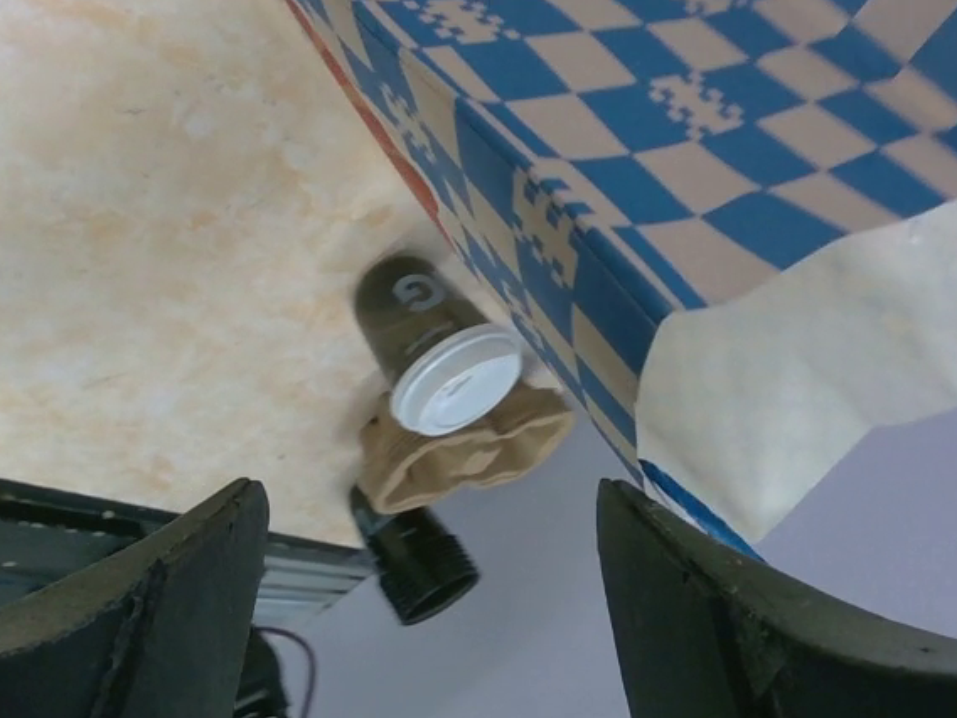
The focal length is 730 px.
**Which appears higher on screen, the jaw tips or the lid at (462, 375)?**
the lid at (462, 375)

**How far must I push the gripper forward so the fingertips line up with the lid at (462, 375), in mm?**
205

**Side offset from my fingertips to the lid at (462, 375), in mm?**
20 right

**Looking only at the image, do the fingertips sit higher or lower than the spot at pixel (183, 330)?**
lower

